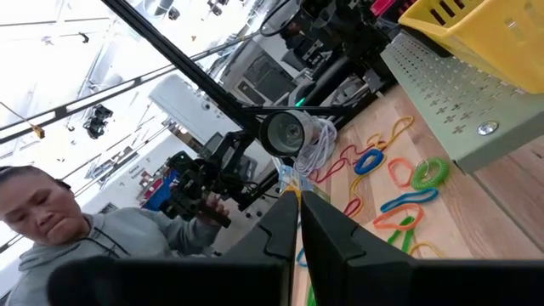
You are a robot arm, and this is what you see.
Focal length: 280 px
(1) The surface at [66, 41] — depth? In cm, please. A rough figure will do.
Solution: 318 centimetres
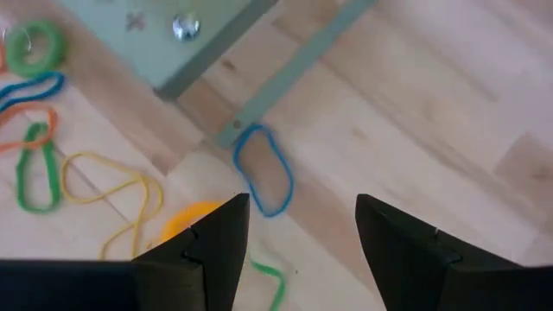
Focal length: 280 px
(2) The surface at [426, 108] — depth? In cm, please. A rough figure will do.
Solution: 23 centimetres
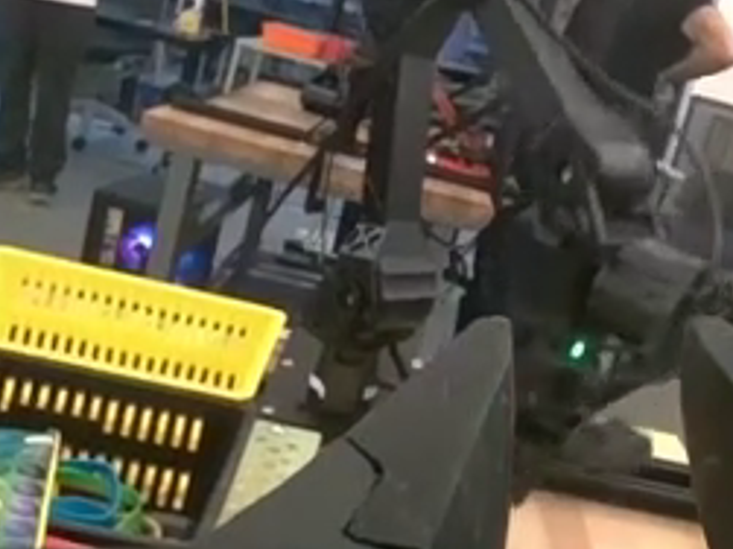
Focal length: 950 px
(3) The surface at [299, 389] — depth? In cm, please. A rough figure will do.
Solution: 84 centimetres
